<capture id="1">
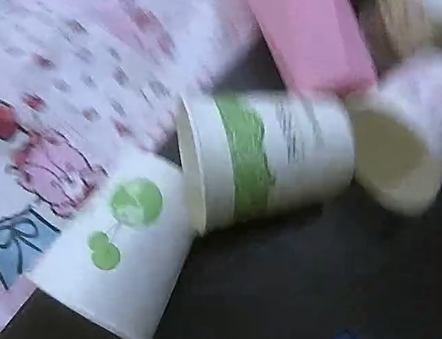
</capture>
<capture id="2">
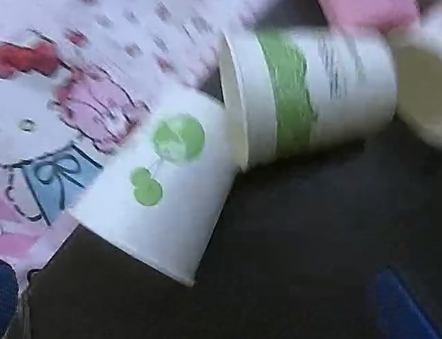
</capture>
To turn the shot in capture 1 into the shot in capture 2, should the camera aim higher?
no
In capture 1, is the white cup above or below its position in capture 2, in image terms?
below
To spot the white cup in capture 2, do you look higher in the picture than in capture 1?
yes
